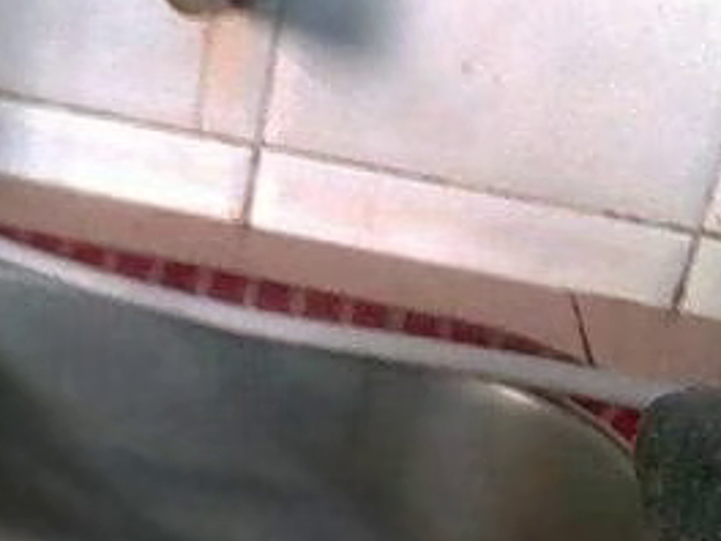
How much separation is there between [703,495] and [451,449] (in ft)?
1.104

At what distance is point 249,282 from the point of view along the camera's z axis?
447 millimetres

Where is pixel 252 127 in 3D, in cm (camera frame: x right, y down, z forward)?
(-5.0, -6.5, 49.9)

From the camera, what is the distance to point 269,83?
49.2 centimetres

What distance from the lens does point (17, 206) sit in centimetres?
47.5

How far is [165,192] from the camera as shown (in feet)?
1.673

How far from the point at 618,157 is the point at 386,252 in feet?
0.352

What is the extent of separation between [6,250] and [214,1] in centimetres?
12.8

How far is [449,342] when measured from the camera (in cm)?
42.3

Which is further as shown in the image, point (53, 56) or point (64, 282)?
point (53, 56)

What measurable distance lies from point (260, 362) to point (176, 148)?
0.414 ft

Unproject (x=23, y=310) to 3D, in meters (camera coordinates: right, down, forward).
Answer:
(-0.137, 0.016, 0.431)

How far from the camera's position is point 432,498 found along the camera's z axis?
436 mm

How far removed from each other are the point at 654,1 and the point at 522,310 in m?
0.135

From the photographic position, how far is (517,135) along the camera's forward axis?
0.494m

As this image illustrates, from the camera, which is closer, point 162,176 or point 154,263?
point 154,263

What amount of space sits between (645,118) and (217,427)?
0.223 metres

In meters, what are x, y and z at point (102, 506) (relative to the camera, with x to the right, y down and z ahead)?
(-0.111, 0.102, 0.458)

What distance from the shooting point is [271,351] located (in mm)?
429

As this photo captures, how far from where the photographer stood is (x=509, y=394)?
16.35 inches

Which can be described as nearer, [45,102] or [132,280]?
[132,280]
